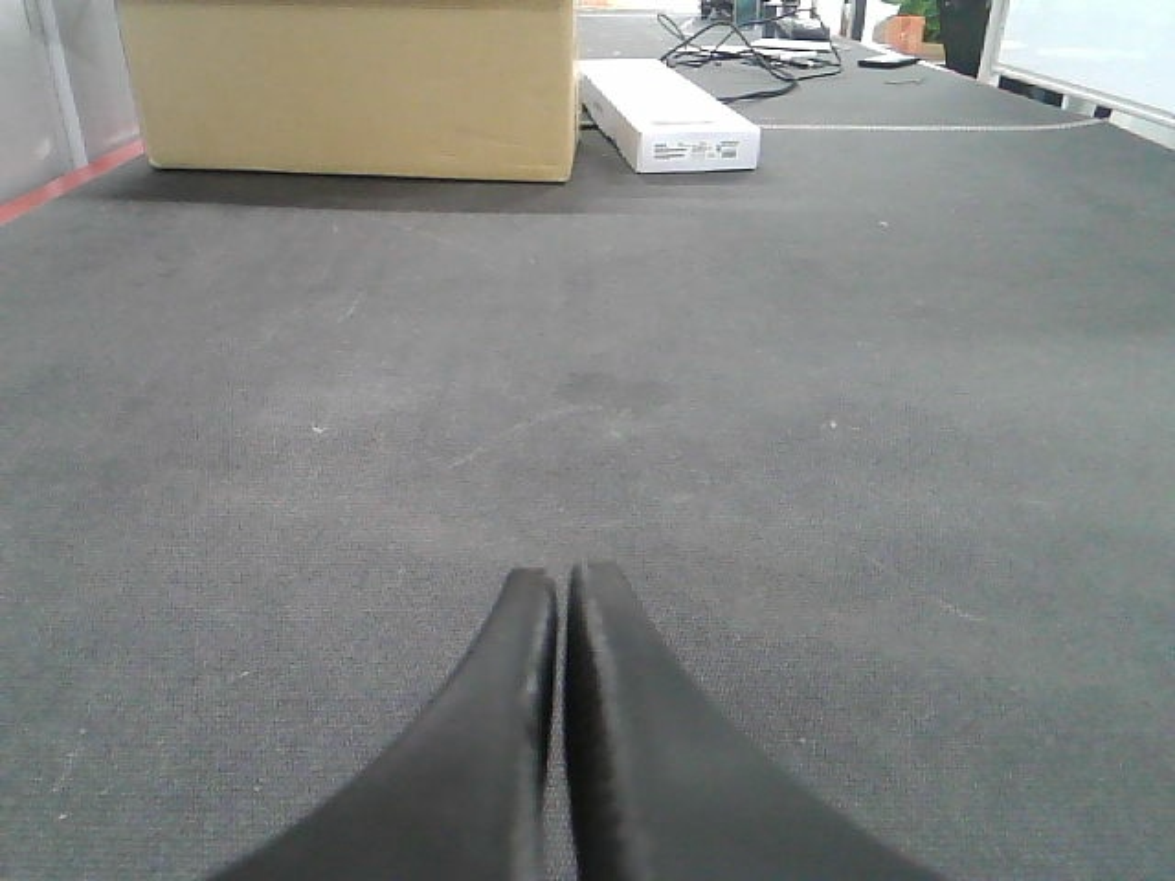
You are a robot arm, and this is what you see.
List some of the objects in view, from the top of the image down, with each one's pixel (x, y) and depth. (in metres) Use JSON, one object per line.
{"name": "brown cardboard box", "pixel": [445, 89], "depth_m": 0.936}
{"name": "white rectangular box", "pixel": [658, 120], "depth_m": 1.054}

